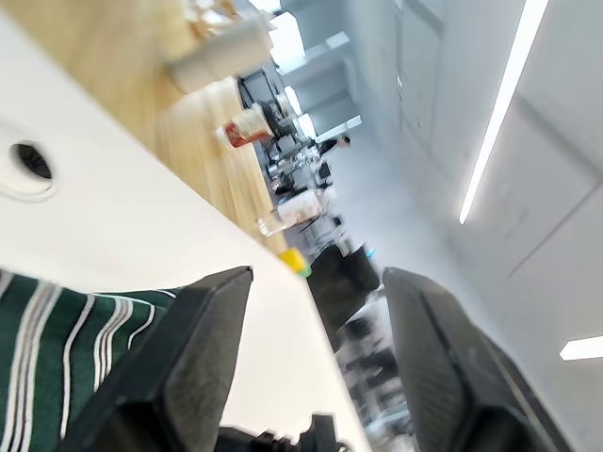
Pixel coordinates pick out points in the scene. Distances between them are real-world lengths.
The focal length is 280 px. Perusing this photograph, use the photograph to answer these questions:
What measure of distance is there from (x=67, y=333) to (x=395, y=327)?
0.197 metres

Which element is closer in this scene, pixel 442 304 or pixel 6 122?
pixel 442 304

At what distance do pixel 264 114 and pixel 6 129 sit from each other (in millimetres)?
534

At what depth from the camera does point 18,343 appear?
0.148 metres

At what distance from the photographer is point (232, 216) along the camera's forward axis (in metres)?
0.536

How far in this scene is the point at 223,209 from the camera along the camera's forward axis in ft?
1.659

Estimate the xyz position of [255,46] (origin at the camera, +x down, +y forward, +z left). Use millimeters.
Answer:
(-367, 529, 97)

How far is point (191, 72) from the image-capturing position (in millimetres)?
527

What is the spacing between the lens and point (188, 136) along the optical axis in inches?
19.13

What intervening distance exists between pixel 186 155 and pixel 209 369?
0.447 meters

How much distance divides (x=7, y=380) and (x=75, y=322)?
48 millimetres

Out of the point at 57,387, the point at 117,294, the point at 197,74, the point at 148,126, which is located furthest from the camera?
the point at 197,74

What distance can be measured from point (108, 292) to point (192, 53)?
0.492 m

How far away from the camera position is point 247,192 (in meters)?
0.692

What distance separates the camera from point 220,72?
0.537 meters

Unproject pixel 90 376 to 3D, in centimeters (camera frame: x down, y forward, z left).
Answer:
(8.2, 17.6, 13.5)

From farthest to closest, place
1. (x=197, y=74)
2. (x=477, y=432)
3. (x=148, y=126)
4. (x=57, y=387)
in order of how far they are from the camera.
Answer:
(x=197, y=74)
(x=148, y=126)
(x=57, y=387)
(x=477, y=432)

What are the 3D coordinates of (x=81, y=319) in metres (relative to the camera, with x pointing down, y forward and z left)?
(0.049, 0.186, 0.148)

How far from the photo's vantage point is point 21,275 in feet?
0.533

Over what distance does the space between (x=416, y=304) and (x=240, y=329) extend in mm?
54

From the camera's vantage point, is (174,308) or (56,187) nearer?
(174,308)

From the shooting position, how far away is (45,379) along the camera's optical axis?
154 mm
